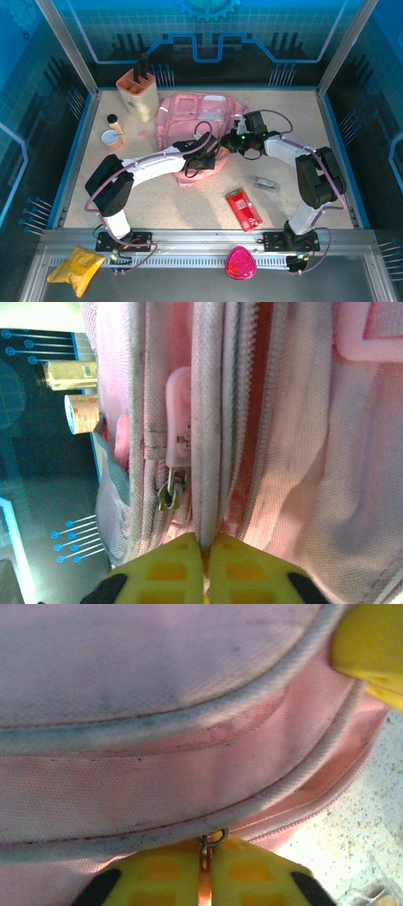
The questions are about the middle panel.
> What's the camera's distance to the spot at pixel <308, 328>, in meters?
Depth: 0.071 m.
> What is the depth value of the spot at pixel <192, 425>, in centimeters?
Somewhere near 7.3 cm.
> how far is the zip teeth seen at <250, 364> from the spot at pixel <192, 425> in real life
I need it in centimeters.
Roughly 2.3 cm.
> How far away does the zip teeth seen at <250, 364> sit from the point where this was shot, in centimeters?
I'd say 6.6 cm.
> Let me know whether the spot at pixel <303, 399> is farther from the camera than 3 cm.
Yep.
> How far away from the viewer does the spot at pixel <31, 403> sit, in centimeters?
Roughly 59.5 cm.
